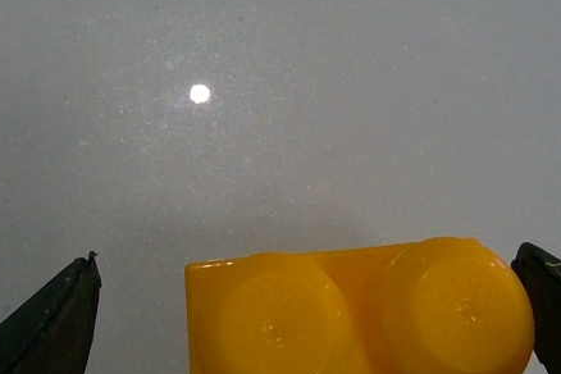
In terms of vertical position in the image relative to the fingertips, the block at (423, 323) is further down.
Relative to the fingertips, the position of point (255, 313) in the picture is lower.
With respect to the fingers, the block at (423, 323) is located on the right.
